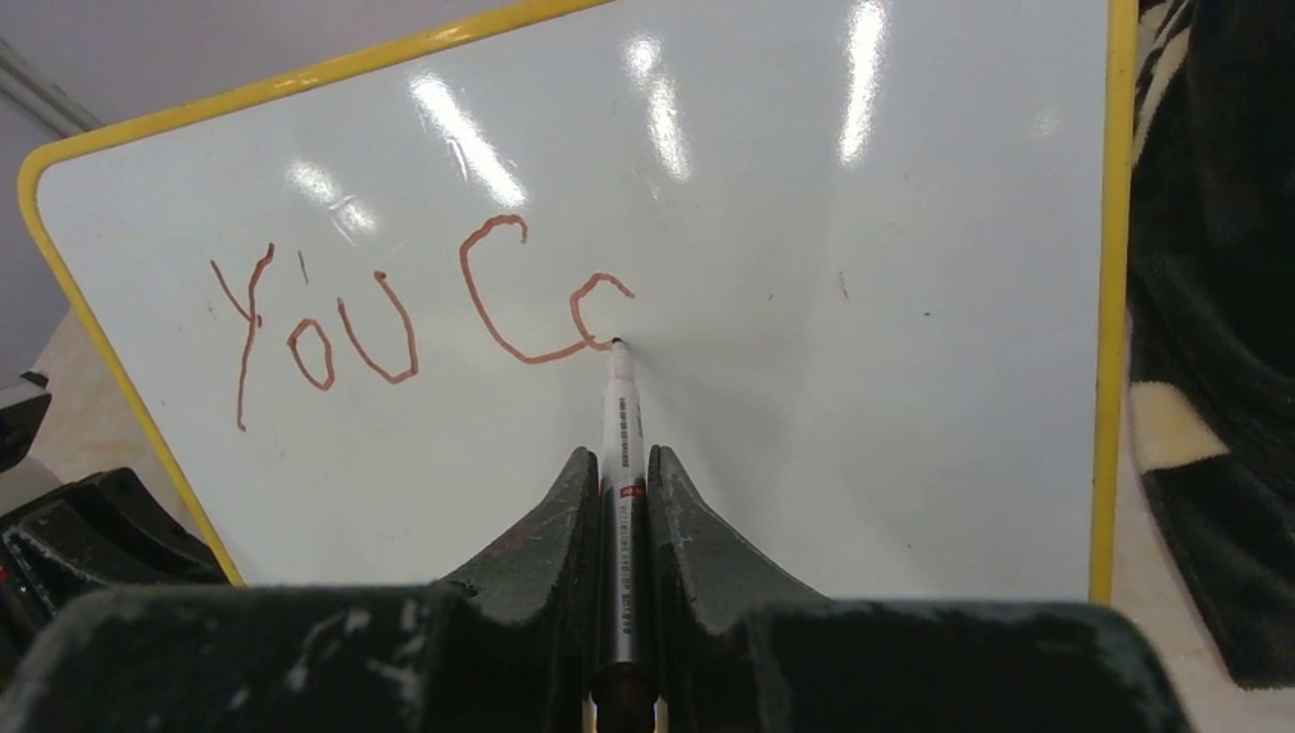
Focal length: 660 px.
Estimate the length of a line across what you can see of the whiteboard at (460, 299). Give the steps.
Actual size ≈ 34.5 cm
Endpoints: (77, 299), (1098, 299)
Size in the image = 1098 − 77 = 1021 px
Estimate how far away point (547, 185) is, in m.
0.198
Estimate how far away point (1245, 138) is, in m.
0.275
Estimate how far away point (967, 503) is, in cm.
22.2
